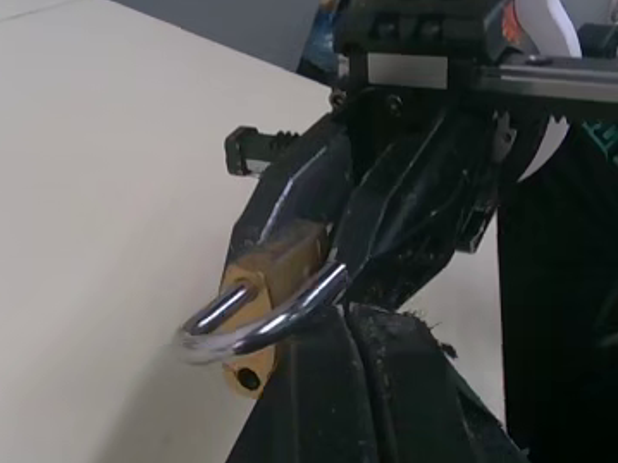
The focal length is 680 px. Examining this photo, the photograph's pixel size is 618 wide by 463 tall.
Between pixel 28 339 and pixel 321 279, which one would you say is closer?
pixel 321 279

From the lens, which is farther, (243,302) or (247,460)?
(243,302)

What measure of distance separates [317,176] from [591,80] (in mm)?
56

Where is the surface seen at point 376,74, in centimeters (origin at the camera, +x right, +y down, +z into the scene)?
(1.4, -3.3, 14.5)

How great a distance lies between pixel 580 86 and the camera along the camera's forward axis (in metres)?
0.133

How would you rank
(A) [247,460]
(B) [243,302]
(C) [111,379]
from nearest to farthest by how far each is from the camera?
(A) [247,460]
(B) [243,302]
(C) [111,379]

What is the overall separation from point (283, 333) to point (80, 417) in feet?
0.478

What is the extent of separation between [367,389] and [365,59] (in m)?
0.090

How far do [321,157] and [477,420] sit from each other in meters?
0.074

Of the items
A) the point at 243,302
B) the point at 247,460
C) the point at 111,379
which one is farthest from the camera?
the point at 111,379

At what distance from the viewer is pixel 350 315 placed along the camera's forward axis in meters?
0.088

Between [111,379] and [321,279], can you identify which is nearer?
[321,279]

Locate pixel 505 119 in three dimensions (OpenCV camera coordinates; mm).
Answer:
(42, -24, 149)

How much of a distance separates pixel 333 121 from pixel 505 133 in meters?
0.039

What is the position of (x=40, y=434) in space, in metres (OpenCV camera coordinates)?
(-0.082, 0.062, 0.203)

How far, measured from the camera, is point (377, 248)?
0.370 feet

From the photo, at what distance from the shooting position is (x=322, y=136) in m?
0.141

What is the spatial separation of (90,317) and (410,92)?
6.42 inches

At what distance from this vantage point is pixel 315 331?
0.084 m

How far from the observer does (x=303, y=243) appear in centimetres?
10.8

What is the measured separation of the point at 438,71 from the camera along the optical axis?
14.0cm

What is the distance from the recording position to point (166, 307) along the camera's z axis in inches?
10.75

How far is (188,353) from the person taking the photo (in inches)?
3.69
